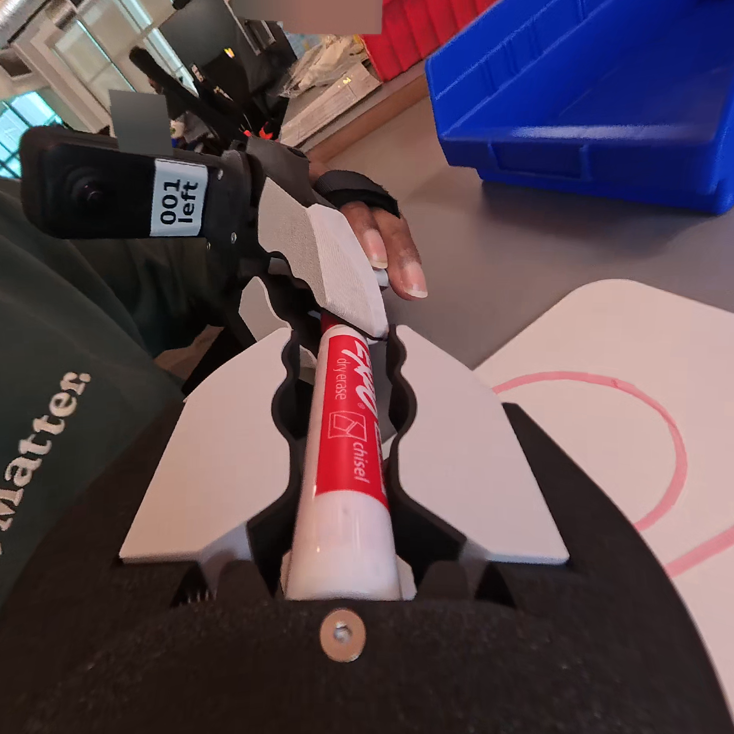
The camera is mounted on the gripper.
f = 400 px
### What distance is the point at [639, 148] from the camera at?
~0.20 metres

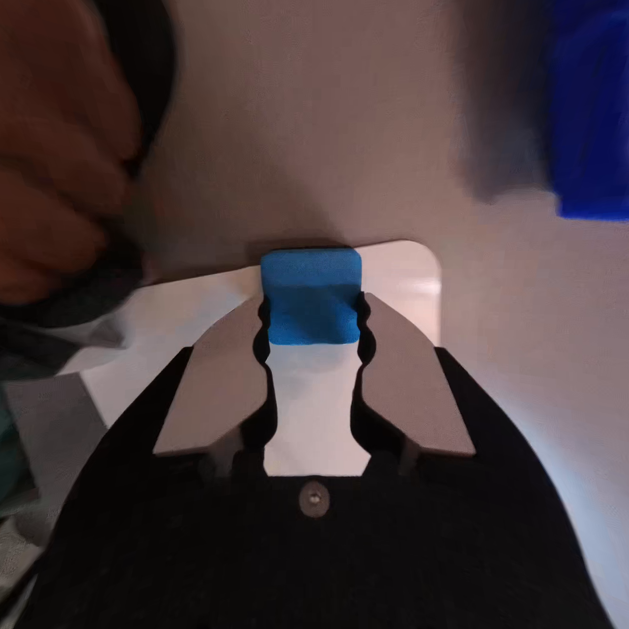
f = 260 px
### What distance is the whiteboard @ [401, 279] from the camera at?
~0.15 metres

